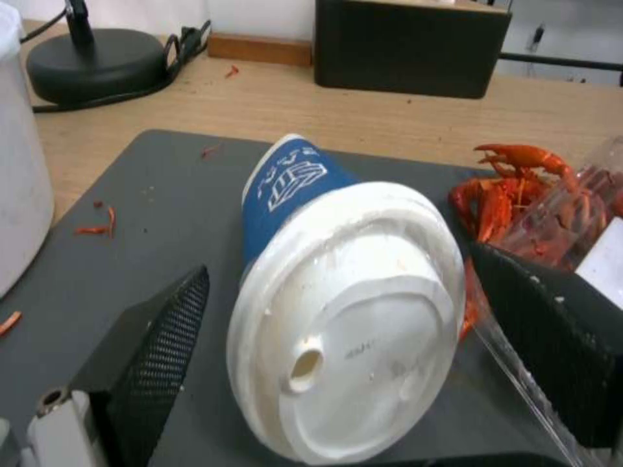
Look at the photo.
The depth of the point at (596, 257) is 17.5 cm.
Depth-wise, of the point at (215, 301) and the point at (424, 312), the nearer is the point at (424, 312).
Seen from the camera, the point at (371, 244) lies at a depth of 9.5 cm.
